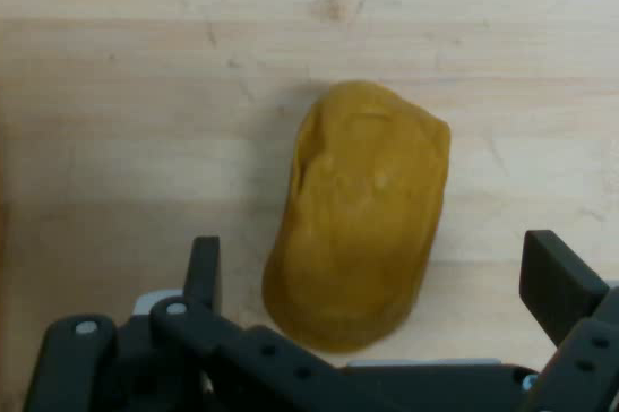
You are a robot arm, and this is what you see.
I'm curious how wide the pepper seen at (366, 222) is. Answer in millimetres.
49

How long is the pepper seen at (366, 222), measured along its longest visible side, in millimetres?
91

